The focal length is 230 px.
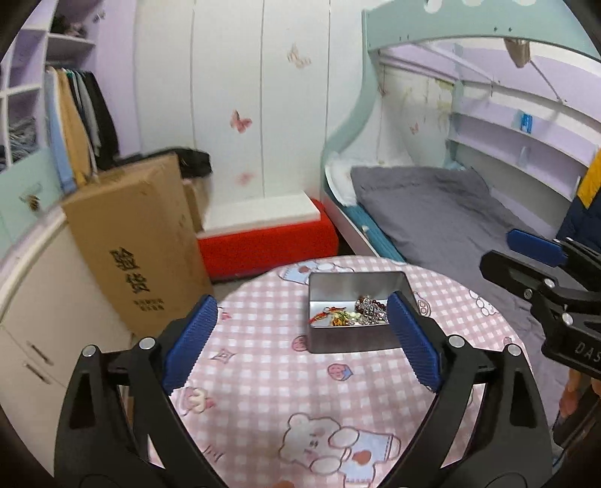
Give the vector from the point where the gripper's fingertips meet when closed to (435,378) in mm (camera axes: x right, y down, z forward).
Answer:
(45, 15, -73)

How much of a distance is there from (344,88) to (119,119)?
4.334 feet

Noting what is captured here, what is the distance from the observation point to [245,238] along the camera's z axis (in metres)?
1.153

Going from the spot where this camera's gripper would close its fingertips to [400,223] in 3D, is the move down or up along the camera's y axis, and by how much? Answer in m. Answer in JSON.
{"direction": "up", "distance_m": 0.068}

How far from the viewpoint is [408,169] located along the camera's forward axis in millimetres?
1271

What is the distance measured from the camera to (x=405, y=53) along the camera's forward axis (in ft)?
3.547

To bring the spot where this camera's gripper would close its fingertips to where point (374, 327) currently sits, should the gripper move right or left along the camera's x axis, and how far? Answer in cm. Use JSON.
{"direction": "right", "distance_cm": 8.4}

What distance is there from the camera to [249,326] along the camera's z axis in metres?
0.314

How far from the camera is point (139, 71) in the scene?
81.2 cm

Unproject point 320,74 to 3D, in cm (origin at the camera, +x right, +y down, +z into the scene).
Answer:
(10.6, -91.5, 112.4)

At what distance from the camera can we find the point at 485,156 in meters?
1.280

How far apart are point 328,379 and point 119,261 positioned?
0.820m

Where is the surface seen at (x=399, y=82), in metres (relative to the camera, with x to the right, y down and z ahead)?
(0.658, -1.007, 1.231)

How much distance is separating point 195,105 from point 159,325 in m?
1.141

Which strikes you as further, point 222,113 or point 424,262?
point 222,113

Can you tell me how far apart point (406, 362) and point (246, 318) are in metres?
0.240

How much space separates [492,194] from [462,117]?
65.3 cm

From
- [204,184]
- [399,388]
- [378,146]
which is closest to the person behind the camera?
[399,388]

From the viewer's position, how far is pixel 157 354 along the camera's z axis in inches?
2.49

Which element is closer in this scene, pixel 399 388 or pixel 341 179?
pixel 399 388

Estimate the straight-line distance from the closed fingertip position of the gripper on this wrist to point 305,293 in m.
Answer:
0.249

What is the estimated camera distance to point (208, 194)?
52.61 inches

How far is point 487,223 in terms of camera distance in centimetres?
91.7

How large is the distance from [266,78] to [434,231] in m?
1.156

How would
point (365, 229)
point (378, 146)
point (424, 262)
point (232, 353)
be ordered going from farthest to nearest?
point (378, 146) > point (365, 229) > point (424, 262) > point (232, 353)

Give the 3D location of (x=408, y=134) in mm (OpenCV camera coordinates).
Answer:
(767, -702, 1453)

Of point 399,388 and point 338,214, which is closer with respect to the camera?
point 399,388
